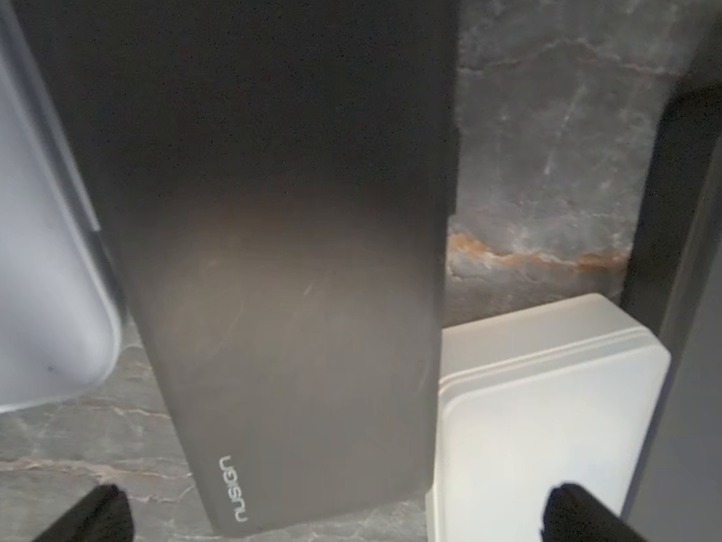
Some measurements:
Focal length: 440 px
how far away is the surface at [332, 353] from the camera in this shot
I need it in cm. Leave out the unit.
10.6
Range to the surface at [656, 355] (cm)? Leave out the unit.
13.3
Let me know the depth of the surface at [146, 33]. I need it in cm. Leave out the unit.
6.5
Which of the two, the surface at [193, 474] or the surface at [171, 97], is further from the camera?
surface at [193, 474]
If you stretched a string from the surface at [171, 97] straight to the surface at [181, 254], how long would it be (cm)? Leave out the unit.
2.8
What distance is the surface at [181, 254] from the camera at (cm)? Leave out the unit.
8.4
